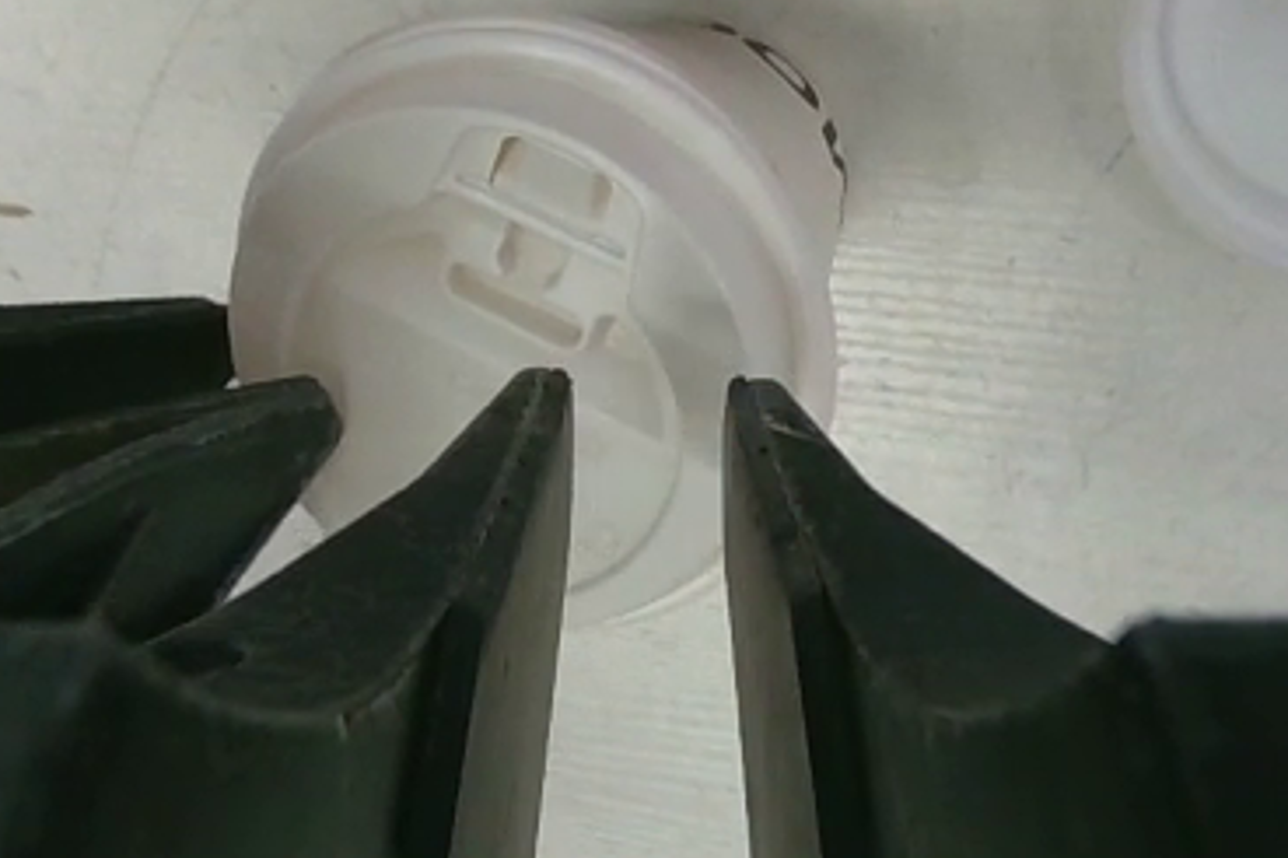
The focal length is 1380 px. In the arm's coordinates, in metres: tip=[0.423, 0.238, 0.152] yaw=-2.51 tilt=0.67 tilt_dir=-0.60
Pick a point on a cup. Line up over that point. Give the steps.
Cup: pixel (502, 239)
Going straight down, the gripper lands at: (690, 343)
Error right in the image ~ -0.025 m
Error up in the image ~ 0.011 m
Image right, in the arm's axes = (cos(yaw), sin(yaw)) = (cos(-2.51), sin(-2.51)) = (-0.807, -0.590)
Image up, in the arm's axes = (-sin(yaw), cos(yaw)) = (0.590, -0.807)
Move = error right * image right + error up * image up = -0.025 * (-0.807, -0.590) + 0.011 * (0.590, -0.807) = (0.027, 0.006) m
Goal = tip + move = (0.423, 0.238) + (0.027, 0.006) = (0.450, 0.244) m
Distance to move = sqrt(0.027**2 + 0.006**2) = 0.028 m
Lined up to begin with (within 0.02 m)? 0.028 >= 0.02, so no
